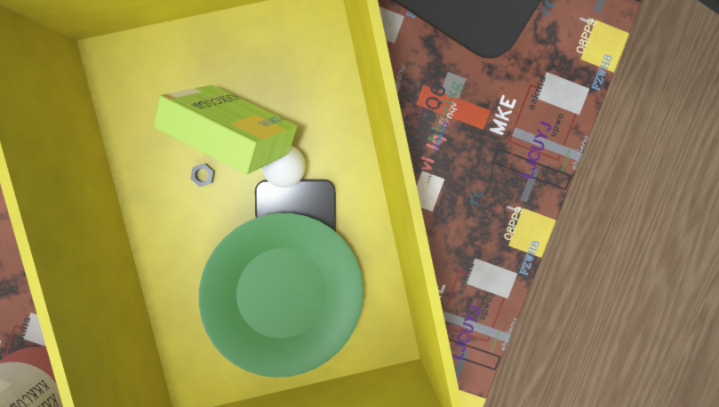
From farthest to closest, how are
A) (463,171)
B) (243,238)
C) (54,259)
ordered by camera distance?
(463,171)
(243,238)
(54,259)

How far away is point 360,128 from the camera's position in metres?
0.53

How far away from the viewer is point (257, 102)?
522mm

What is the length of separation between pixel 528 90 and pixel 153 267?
1.304 feet

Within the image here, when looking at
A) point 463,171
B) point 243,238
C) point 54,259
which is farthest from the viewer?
point 463,171

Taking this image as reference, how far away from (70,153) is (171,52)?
0.439ft

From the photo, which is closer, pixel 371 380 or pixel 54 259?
pixel 54 259

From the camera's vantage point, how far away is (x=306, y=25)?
1.701 feet

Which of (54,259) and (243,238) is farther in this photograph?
(243,238)

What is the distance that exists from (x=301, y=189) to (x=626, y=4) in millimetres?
358

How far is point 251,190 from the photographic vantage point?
52.8cm

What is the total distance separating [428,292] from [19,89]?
317 mm

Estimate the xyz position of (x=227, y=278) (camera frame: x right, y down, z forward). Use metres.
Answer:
(-0.119, 0.068, 0.501)

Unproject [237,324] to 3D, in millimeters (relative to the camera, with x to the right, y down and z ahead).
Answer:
(-111, 110, 505)

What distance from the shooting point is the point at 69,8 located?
1.391 feet

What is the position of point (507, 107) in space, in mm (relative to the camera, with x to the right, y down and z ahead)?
(143, -92, 539)

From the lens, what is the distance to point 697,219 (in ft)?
4.11

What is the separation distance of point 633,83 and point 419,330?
0.98 meters

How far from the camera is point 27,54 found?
411 millimetres

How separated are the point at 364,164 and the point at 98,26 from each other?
26.4cm

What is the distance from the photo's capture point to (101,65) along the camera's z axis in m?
0.51

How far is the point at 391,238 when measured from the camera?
0.54 metres
